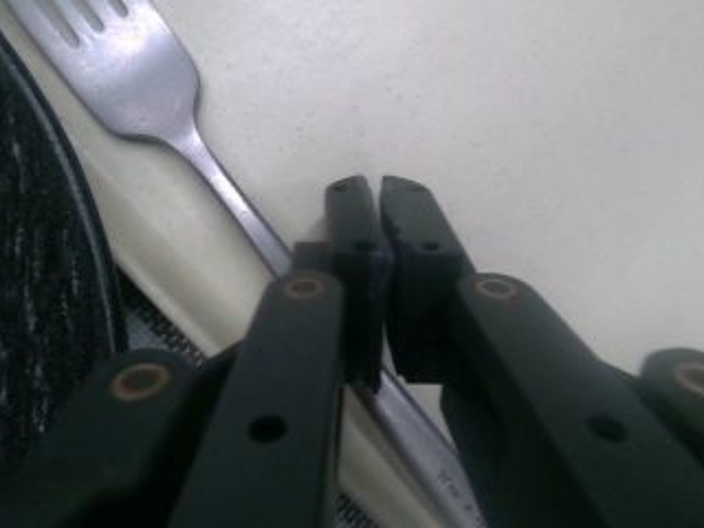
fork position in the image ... 148,100
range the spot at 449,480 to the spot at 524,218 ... 6.5cm
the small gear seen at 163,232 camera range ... no small gear in this image
